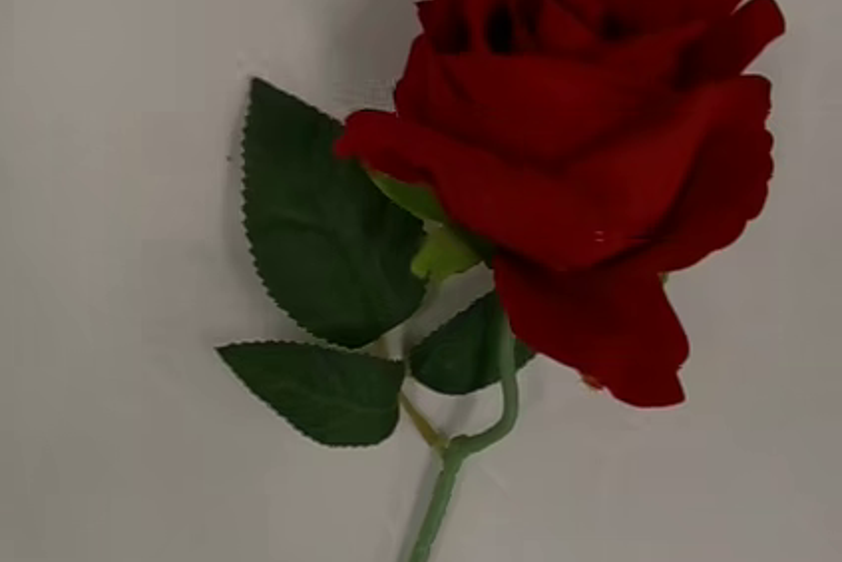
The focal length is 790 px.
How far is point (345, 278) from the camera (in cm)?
20.4
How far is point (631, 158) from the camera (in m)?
0.15
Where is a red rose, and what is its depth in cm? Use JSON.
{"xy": [594, 126], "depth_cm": 15.0}
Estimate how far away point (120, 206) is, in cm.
20.9
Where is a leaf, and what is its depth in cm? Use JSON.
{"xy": [315, 391], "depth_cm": 21.3}
